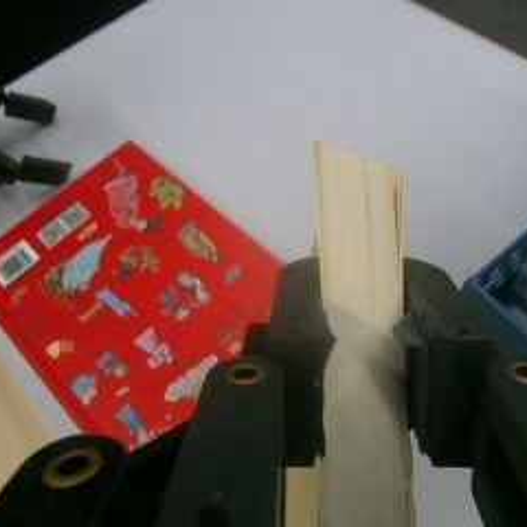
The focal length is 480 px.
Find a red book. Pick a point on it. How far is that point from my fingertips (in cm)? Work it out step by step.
Where the fingertips would meet: at (351, 292), depth ≈ 11.2 cm
Red book: at (121, 284), depth ≈ 35.8 cm
Ahead = object depth - fingertip depth = 35.8 - 11.2 = 24.6 cm
Right of the fingertips ≈ -15.3 cm
Down from the fingertips ≈ 0.9 cm
Distance = sqrt(ahead^2 + right^2 + down^2) = sqrt(24.6^2 + (-15.3)^2 + 0.9^2) = 29.0 cm
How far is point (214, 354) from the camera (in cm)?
32.7
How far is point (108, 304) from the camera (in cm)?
35.2
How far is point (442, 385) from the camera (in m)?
0.076
